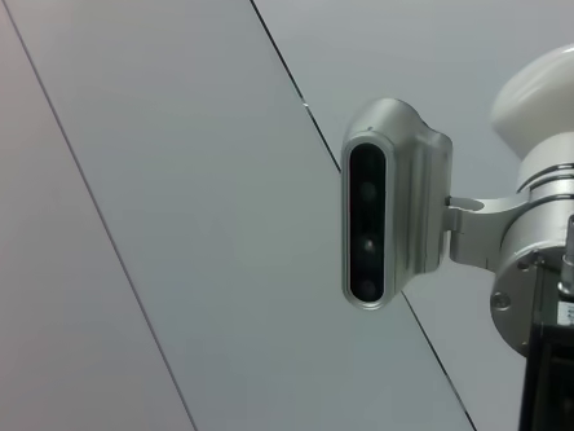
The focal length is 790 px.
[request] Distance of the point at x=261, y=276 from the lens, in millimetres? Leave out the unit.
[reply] 767
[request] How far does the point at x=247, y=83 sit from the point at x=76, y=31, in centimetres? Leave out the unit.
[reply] 23.3
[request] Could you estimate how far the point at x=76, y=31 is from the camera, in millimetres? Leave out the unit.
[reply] 714
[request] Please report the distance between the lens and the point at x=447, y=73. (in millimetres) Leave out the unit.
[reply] 879
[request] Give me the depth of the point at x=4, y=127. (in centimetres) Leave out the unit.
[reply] 60.6
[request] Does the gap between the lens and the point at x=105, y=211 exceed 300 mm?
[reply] yes
